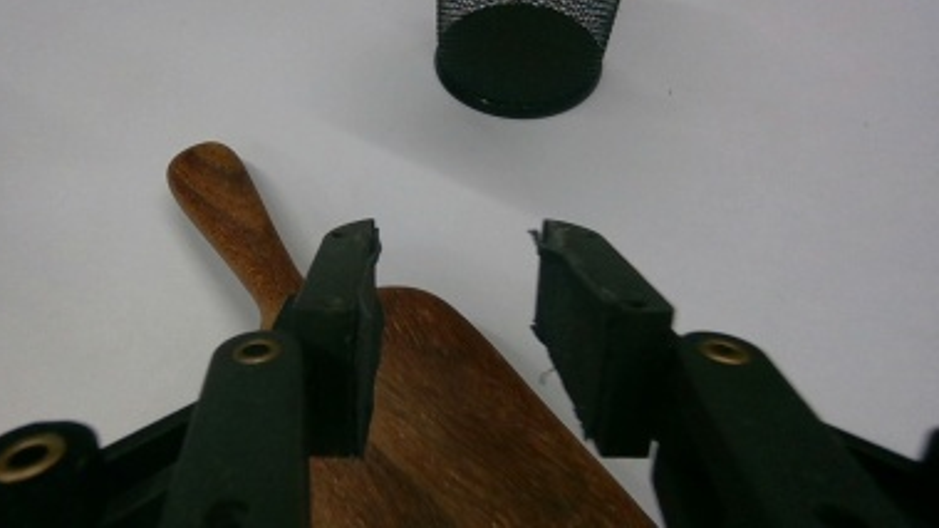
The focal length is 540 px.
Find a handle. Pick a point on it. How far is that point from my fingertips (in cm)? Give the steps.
Where the fingertips would meet: pixel (455, 261), depth ≈ 11.2 cm
Handle: pixel (211, 184), depth ≈ 20.7 cm
Ahead = object depth - fingertip depth = 20.7 - 11.2 = 9.5 cm
Right of the fingertips ≈ -8.6 cm
Down from the fingertips ≈ -2.4 cm
Total distance = sqrt(ahead^2 + right^2 + down^2) = sqrt(9.5^2 + (-8.6)^2 + (-2.4)^2) = 13.0 cm
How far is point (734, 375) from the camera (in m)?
0.064
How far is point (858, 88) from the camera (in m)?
0.254
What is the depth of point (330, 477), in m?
0.128
